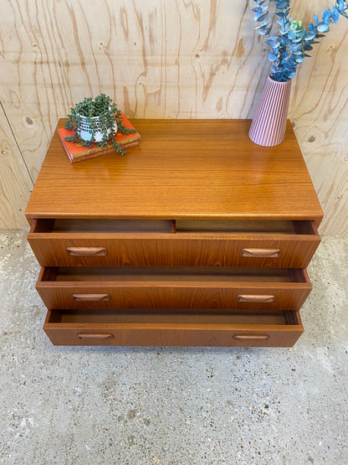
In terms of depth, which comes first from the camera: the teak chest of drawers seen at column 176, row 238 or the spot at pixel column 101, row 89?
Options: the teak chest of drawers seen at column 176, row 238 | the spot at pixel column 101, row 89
the teak chest of drawers seen at column 176, row 238

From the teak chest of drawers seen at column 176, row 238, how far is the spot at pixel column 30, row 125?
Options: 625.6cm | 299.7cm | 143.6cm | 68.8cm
68.8cm

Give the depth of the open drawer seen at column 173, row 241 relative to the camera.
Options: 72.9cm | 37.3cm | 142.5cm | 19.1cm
142.5cm

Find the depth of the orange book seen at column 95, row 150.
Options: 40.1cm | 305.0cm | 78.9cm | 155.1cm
155.1cm

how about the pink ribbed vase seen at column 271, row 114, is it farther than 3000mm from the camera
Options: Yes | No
No

